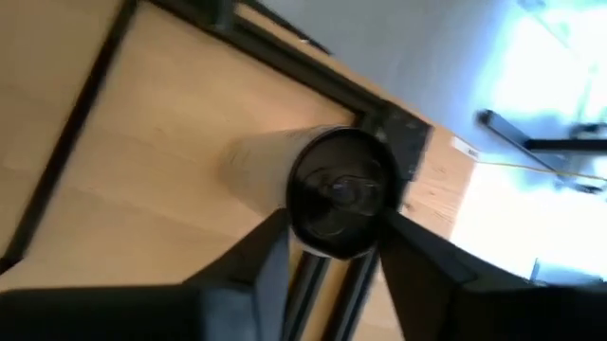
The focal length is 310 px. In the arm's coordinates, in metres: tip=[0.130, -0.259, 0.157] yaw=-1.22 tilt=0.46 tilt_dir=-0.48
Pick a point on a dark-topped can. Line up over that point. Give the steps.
Dark-topped can: pixel (331, 189)
Where the gripper would land: (318, 216)
Gap right in the picture ≈ 0.004 m
Gap up in the picture ≈ 0.010 m
Picture right, in the arm's axes = (cos(yaw), sin(yaw)) = (cos(-1.22), sin(-1.22)) = (0.344, -0.939)
Picture up, in the arm's axes = (-sin(yaw), cos(yaw)) = (0.939, 0.344)
Move = gap right × picture right + gap up × picture up = 0.004 × (0.344, -0.939) + 0.010 × (0.939, 0.344) = (0.011, 0.000) m
New position = tip + move = (0.130, -0.259) + (0.011, 0.000) = (0.141, -0.259) m
Length of the move = √(0.011² + 0.000²) = 0.011 m
Lined up before the move (within 0.02 m)? 0.011 < 0.02, so yes
